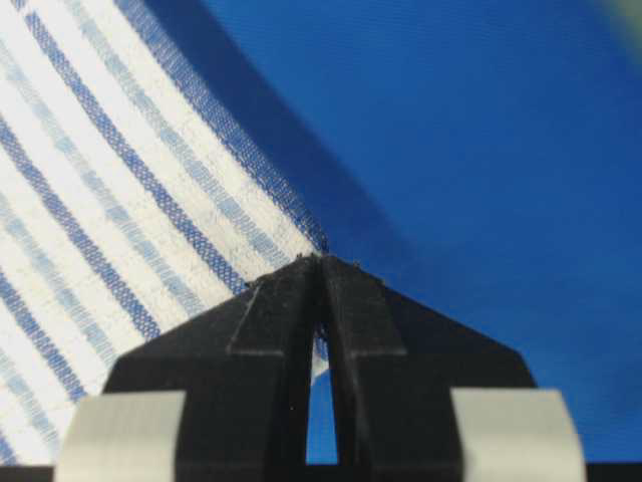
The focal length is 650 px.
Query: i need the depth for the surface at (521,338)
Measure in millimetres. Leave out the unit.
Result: 179
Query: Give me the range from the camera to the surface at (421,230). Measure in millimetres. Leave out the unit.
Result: 178
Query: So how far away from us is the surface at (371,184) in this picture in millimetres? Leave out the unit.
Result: 177
